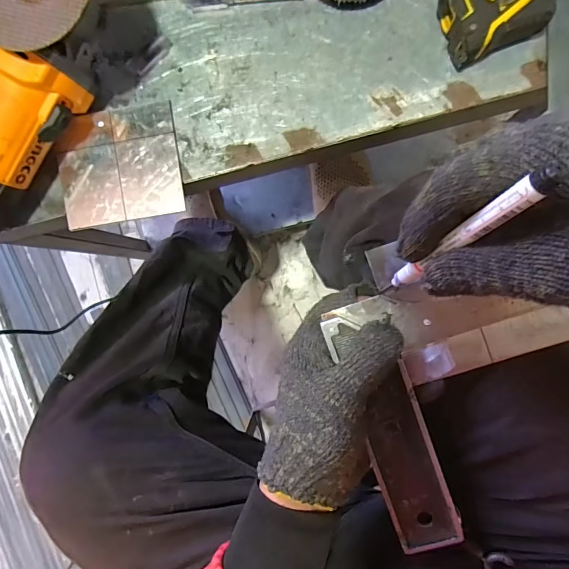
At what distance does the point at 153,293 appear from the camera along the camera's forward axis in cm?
55.2

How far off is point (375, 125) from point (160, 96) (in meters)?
0.194

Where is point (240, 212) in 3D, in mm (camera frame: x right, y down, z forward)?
(-84, -135, 757)

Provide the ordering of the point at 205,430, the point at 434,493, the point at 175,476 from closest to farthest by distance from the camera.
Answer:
the point at 434,493, the point at 175,476, the point at 205,430

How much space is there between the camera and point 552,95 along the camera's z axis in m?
0.328

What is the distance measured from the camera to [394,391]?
281 mm

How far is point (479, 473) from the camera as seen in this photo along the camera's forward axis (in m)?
0.300

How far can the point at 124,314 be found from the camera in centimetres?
50.1

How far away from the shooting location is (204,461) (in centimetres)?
35.7

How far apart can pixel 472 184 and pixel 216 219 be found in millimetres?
535

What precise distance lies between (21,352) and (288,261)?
672 mm

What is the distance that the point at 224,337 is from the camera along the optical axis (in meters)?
0.906

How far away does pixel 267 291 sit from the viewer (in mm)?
906

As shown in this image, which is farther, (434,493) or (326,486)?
(434,493)

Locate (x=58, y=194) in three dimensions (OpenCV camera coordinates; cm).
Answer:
(-21.0, -8.4, 37.4)

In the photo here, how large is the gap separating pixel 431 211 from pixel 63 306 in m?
0.967

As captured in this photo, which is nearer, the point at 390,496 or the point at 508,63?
the point at 390,496

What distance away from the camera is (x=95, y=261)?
0.933 m

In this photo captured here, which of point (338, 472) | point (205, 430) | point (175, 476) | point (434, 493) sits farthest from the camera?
point (205, 430)

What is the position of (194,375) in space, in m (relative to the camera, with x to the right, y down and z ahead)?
(-0.103, 0.105, 0.453)

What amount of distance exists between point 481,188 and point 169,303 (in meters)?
0.421

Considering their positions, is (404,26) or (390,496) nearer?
(390,496)

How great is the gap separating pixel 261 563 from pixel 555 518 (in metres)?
0.211
